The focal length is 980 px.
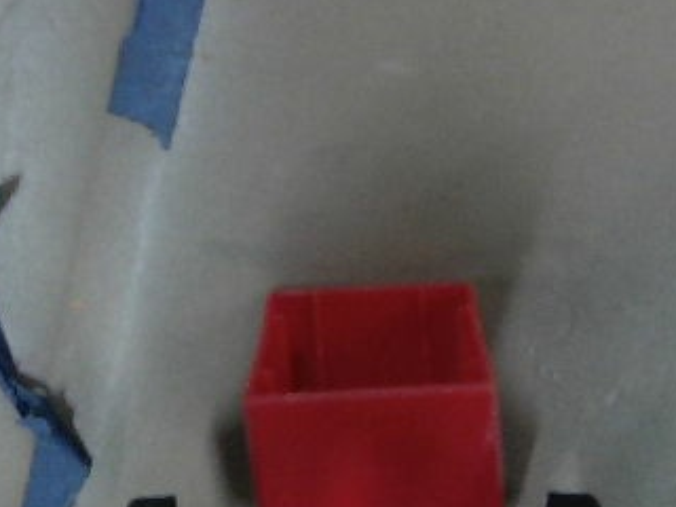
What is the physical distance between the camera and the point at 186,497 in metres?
0.17

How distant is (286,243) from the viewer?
0.15 meters

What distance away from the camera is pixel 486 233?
0.15m

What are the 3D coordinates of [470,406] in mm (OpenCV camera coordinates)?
(16, 19, 124)

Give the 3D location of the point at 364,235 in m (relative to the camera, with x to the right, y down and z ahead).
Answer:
(0.004, -0.003, 0.149)

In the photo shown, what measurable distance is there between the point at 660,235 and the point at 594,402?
0.03 metres

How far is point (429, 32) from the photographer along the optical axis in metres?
0.14

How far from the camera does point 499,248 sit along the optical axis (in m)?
0.15

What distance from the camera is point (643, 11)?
0.444 ft

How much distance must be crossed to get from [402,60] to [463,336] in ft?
0.13

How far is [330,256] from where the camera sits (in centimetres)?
15.1

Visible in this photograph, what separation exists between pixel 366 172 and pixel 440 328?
0.083ft

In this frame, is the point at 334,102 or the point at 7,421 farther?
the point at 7,421

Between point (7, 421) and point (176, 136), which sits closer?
point (176, 136)

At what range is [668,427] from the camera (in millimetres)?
161

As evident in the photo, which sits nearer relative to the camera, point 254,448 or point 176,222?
point 254,448

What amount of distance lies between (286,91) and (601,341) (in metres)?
0.06

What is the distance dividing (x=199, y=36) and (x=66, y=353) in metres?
0.06

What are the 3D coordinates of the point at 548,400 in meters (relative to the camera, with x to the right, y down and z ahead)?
(0.033, 0.023, 0.159)

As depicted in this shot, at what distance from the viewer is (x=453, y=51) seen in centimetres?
13.8
